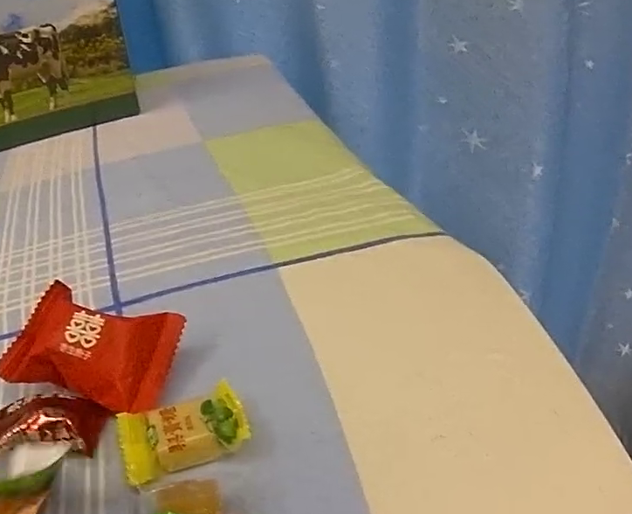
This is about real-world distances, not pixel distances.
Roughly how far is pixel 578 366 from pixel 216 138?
0.812 meters

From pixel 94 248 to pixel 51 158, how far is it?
15.8 centimetres

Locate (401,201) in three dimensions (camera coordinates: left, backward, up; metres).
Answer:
(-0.048, -0.364, 0.032)

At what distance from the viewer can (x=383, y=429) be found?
0.229 m

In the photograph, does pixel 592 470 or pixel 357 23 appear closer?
pixel 592 470

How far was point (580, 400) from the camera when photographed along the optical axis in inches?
9.33

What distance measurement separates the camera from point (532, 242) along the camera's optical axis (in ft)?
2.609

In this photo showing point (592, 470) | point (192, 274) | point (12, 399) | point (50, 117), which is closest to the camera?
point (592, 470)

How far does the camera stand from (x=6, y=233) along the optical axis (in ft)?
1.207

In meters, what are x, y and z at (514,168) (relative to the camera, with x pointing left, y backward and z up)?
(-0.236, -0.752, 0.112)

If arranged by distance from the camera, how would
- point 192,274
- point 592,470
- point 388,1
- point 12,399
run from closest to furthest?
point 592,470, point 12,399, point 192,274, point 388,1

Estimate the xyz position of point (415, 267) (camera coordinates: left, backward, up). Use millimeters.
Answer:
(-47, -312, -4)

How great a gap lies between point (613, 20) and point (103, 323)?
27.92 inches

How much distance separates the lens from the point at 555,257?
0.860 meters

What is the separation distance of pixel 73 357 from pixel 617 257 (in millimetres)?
866

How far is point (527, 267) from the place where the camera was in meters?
0.816

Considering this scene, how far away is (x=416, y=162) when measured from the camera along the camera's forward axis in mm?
776

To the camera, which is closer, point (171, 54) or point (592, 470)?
point (592, 470)

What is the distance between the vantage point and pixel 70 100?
49.5 centimetres

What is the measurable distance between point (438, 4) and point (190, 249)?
47.7cm

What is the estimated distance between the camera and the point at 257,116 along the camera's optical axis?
488 millimetres

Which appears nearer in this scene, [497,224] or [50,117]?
[50,117]

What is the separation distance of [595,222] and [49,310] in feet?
2.606
